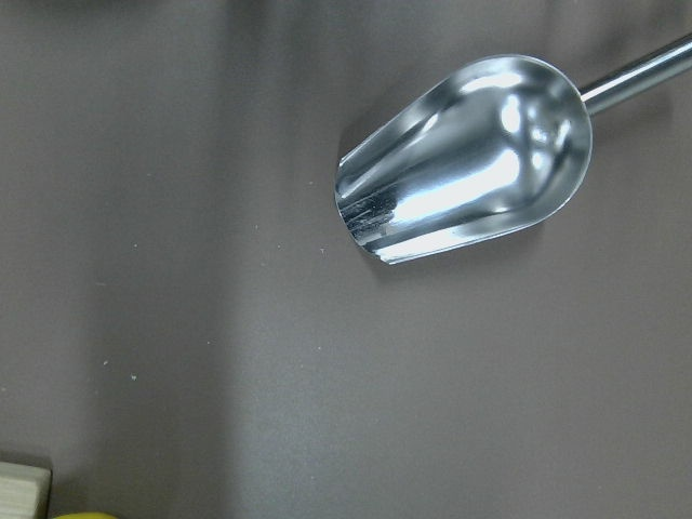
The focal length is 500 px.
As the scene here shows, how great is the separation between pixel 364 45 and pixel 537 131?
117 millimetres

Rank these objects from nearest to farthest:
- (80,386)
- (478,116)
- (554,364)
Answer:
(478,116), (80,386), (554,364)

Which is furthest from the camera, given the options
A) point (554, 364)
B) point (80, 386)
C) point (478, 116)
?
point (554, 364)

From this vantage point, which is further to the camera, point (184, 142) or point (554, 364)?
point (554, 364)

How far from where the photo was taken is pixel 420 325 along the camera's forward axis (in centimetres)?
32.5

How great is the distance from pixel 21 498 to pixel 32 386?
0.07 meters

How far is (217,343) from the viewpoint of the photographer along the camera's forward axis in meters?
0.32

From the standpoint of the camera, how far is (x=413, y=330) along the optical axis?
32.5cm

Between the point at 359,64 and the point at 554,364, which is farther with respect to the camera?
the point at 554,364

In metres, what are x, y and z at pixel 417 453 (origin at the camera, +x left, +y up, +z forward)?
(-0.047, -0.130, 0.332)

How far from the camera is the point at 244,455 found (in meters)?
0.32

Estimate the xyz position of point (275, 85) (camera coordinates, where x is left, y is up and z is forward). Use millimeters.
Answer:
(44, 105, 306)

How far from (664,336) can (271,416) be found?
26.8 cm

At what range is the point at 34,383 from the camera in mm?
311

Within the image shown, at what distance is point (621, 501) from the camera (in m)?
0.34

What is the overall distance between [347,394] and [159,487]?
13.5cm

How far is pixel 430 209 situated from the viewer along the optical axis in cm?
30.3

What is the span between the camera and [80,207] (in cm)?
30.5

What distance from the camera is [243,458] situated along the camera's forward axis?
32.4 centimetres

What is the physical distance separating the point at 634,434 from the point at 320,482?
21.6 cm

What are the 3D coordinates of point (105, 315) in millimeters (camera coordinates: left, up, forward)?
(151, -36, 311)

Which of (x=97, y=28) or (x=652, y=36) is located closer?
(x=97, y=28)

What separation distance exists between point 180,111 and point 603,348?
0.31 m
